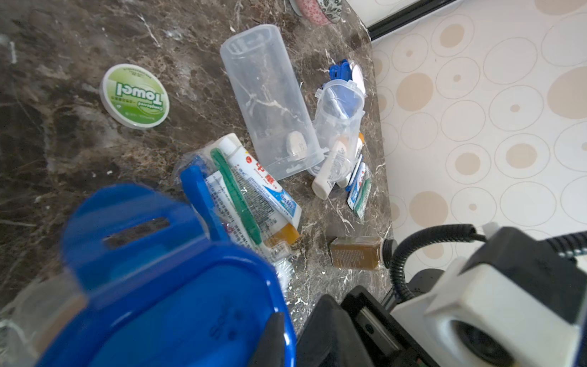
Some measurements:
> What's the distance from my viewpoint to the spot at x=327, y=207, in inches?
~16.6 in.
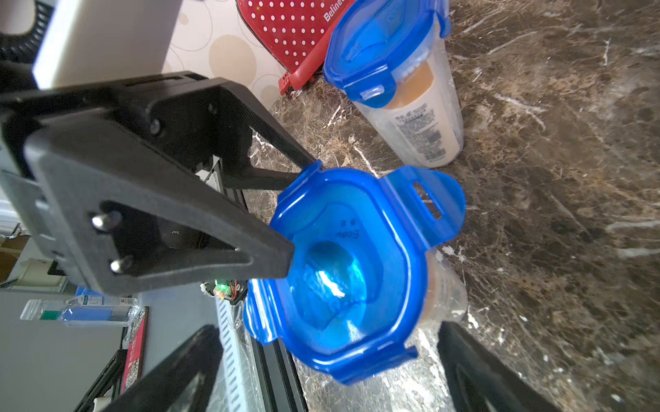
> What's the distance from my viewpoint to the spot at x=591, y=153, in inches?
~7.0 in.
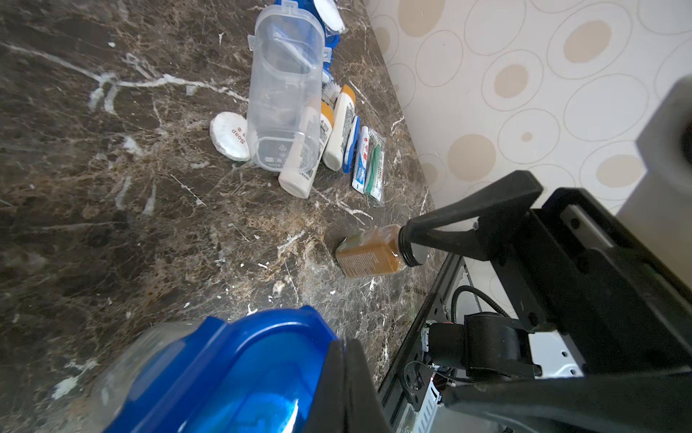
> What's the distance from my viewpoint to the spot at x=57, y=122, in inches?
~6.2 in.
